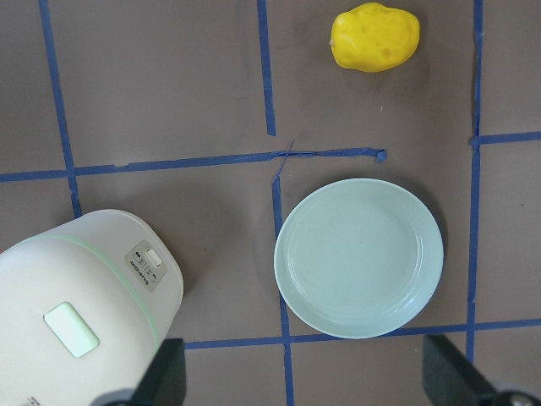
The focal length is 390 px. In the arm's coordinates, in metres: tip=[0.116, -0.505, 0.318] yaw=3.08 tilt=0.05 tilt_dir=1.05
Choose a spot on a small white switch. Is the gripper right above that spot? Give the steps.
Small white switch: at (156, 261)
Going straight down, the gripper lands at: (289, 217)
Error right in the image: about -0.141 m
Error up in the image: about -0.037 m
Image right, in the arm's axes = (cos(yaw), sin(yaw)) = (cos(3.08), sin(3.08)) = (-0.998, 0.062)
Image up, in the arm's axes = (-sin(yaw), cos(yaw)) = (-0.062, -0.998)
Move = error right * image right + error up * image up = -0.141 * (-0.998, 0.062) + (-0.037) * (-0.062, -0.998) = (0.143, 0.028) m
New position = tip + move = (0.116, -0.505) + (0.143, 0.028) = (0.259, -0.477) m
Distance to move = sqrt(0.143^2 + 0.028^2) = 0.146 m
Lined up (within 0.02 m)? 0.146 >= 0.02, so no
